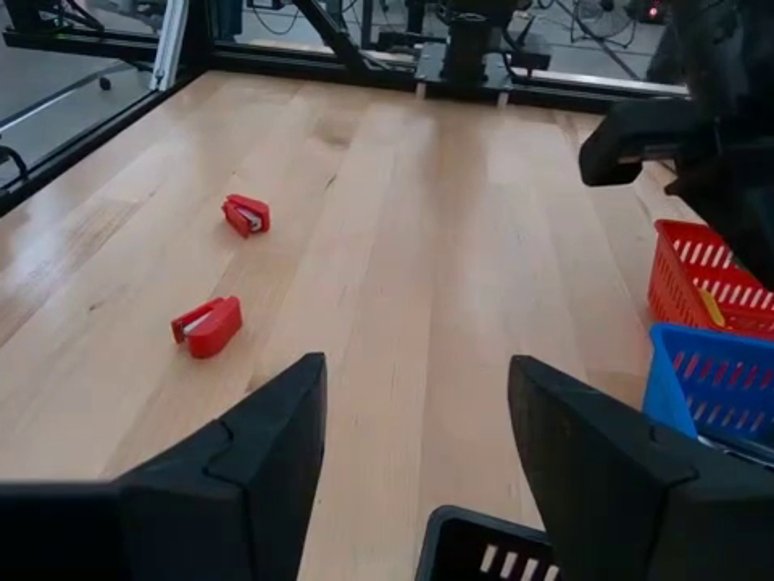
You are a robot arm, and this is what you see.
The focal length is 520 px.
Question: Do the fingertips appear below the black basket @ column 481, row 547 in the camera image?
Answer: No.

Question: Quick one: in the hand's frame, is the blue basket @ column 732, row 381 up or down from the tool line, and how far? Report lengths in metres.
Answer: Shift 0.078 m down.

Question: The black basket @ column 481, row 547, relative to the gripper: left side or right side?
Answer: Hmm, right.

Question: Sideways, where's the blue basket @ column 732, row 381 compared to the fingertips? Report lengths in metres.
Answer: For the blue basket @ column 732, row 381: 0.169 m right.

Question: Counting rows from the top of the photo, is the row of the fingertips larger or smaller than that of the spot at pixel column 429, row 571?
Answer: The row number is smaller for the fingertips.

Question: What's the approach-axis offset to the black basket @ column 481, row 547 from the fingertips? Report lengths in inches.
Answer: 1.3 in or so.

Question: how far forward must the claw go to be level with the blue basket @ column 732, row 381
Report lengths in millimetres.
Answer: It's 129 mm.

